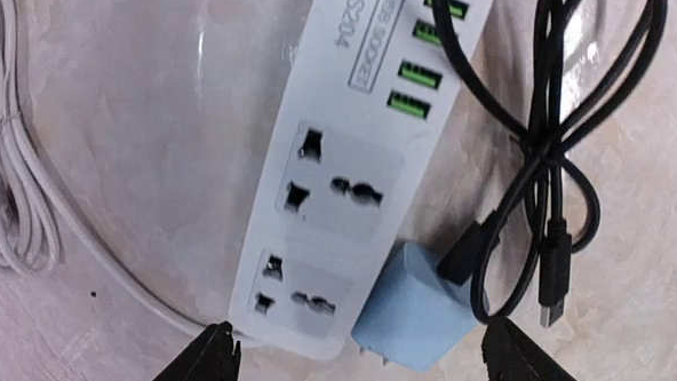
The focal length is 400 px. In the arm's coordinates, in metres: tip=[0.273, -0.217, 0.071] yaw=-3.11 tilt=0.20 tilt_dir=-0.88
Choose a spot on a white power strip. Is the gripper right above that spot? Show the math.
White power strip: at (352, 142)
Spot straight below the gripper: (372, 257)
Offset right in the picture ≈ -0.006 m
Offset up in the picture ≈ 0.041 m
Picture right, in the arm's axes = (cos(yaw), sin(yaw)) = (cos(-3.11), sin(-3.11)) = (-1.000, -0.032)
Picture up, in the arm's axes = (-sin(yaw), cos(yaw)) = (0.032, -1.000)
Move = offset right × picture right + offset up × picture up = -0.006 × (-1.000, -0.032) + 0.041 × (0.032, -1.000) = (0.007, -0.041) m
Target = tip + move = (0.273, -0.217) + (0.007, -0.041) = (0.280, -0.258) m
Distance to move = √(0.007² + (-0.041)²) = 0.042 m
Lined up (within 0.02 m)? 0.042 ≥ 0.02, so no
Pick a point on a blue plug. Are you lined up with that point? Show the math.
Blue plug: at (419, 311)
Spot straight below the gripper: (372, 257)
Offset right in the picture ≈ 0.017 m
Offset up in the picture ≈ -0.025 m
Picture right, in the arm's axes = (cos(yaw), sin(yaw)) = (cos(-3.11), sin(-3.11)) = (-1.000, -0.032)
Picture up, in the arm's axes = (-sin(yaw), cos(yaw)) = (0.032, -1.000)
Move = offset right × picture right + offset up × picture up = 0.017 × (-1.000, -0.032) + (-0.025) × (0.032, -1.000) = (-0.018, 0.024) m
Target = tip + move = (0.273, -0.217) + (-0.018, 0.024) = (0.255, -0.193) m
Distance to move = √((-0.018)² + 0.024²) = 0.030 m
Lined up (within 0.02 m)? 0.030 ≥ 0.02, so no
